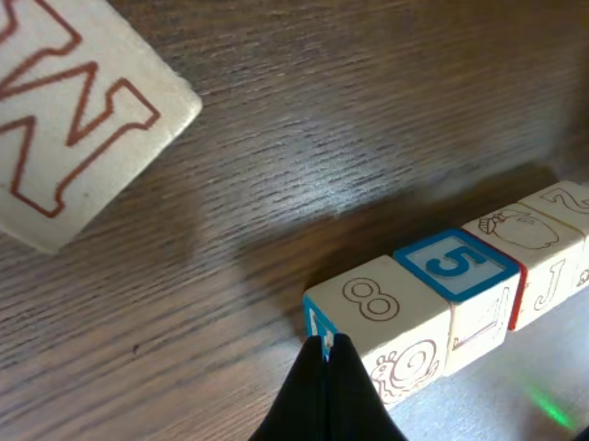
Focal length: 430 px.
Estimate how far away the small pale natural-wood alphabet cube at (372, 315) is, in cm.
12.8
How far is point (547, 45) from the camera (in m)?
0.139
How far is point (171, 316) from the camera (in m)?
0.107
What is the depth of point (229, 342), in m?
0.120
